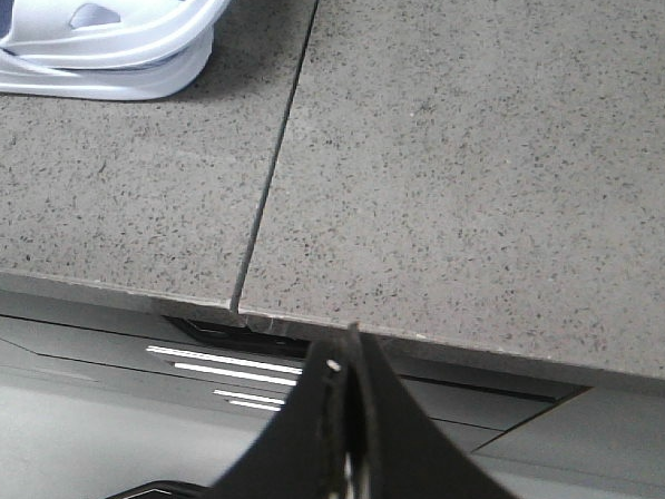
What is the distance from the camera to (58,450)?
1004 millimetres

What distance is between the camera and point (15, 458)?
1005 millimetres

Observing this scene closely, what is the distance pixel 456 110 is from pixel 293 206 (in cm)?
11.6

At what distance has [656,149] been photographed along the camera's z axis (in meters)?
0.311

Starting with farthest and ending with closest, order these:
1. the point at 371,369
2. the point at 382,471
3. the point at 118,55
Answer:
the point at 118,55
the point at 371,369
the point at 382,471

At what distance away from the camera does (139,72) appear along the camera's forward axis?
32.5 centimetres

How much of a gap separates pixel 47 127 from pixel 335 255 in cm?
20.7

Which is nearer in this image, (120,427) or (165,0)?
(165,0)

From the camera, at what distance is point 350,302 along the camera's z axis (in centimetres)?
28.8

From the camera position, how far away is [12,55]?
32.9cm

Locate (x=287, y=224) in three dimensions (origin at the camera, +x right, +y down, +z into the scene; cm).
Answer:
(-2.5, -1.4, 30.9)

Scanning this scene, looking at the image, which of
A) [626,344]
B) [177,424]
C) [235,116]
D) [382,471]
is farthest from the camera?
[177,424]

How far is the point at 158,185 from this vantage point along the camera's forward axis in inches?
12.85

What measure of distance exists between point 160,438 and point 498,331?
868 mm

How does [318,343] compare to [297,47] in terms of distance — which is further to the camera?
[297,47]

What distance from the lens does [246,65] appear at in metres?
0.360

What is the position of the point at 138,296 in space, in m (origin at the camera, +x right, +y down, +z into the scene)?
(-0.106, 0.026, 0.303)

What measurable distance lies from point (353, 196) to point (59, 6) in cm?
18.7

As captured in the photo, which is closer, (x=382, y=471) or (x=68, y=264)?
(x=382, y=471)

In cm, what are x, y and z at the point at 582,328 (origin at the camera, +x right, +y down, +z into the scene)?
(12.3, 3.9, 27.3)

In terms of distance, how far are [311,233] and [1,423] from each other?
99.1 cm

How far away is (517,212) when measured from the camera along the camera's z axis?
0.302 meters

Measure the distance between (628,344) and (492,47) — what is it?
0.199 m
